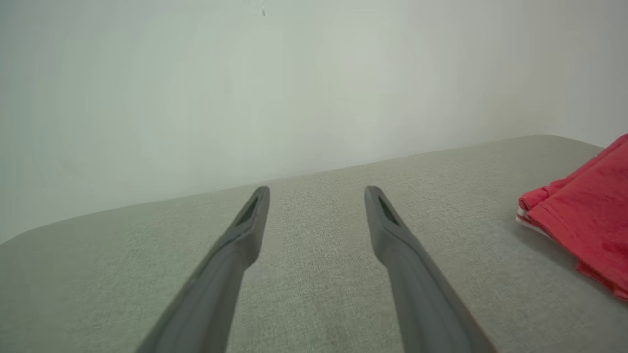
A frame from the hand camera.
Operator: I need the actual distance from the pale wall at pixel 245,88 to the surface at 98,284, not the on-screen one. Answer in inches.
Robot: 14.0 inches
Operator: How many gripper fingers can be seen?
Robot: Two gripper fingers can be seen.
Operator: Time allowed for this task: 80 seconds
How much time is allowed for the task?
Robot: 80 seconds
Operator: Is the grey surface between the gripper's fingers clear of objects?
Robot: Yes, there is nothing lying on the surface between the fingers.
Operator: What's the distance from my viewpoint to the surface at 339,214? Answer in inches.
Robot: 10.3 inches
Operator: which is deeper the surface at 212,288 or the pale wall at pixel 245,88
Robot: The pale wall at pixel 245,88
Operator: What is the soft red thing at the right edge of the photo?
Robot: It looks like a piece of folded red cloth.
